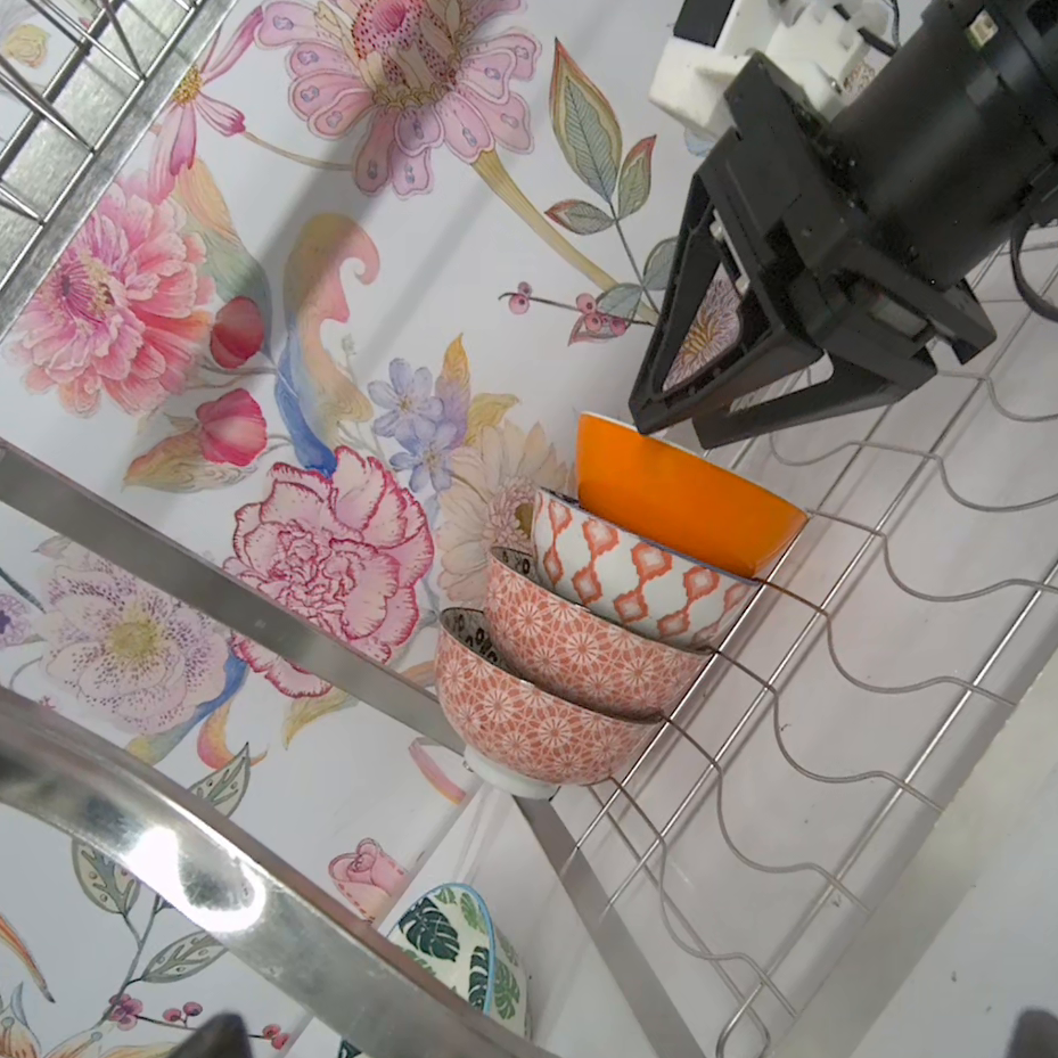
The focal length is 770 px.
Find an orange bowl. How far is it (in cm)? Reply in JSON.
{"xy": [654, 488], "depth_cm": 31.0}
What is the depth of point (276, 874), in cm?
18.0
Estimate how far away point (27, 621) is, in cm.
45.8
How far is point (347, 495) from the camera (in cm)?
50.4
